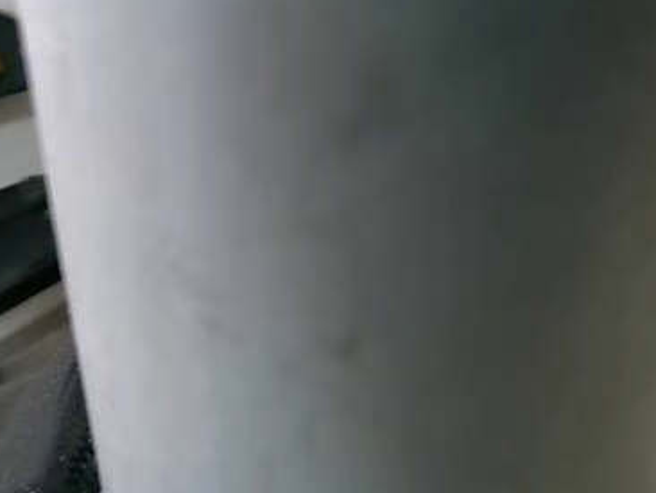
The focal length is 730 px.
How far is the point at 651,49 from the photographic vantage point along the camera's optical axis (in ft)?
0.14

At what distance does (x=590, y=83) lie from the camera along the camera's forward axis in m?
0.04

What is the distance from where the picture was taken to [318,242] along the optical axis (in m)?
0.05

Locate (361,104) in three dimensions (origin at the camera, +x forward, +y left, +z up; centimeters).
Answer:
(4.4, -0.2, 0.9)

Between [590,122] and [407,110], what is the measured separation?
1.1cm

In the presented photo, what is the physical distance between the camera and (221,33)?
44 mm

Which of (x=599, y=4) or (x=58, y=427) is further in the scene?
(x=58, y=427)

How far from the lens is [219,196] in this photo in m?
0.05

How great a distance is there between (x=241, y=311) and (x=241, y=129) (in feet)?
0.04

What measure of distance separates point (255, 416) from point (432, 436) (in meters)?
0.01

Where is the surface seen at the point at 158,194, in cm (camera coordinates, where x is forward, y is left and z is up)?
(5.1, 1.2, 0.4)

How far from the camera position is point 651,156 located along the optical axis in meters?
0.05

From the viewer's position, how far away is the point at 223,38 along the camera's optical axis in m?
0.04

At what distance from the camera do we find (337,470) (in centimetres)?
5.8

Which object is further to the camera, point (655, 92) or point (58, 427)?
point (58, 427)

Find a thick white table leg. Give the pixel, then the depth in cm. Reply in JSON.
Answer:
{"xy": [400, 181], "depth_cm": 4.7}
